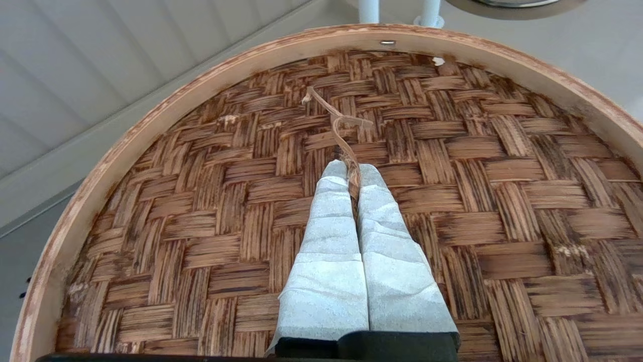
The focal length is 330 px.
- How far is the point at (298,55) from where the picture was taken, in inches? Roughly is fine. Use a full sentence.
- The camera sees the point at (298,55) at a depth of 9 in.
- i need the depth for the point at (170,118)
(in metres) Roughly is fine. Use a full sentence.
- The point at (170,118) has a depth from the camera of 0.21 m.
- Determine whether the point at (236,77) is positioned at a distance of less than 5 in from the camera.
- nope
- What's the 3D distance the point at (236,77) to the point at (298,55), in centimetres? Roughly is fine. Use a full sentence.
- The estimated distance from the point at (298,55) to the point at (236,77) is 5 cm.
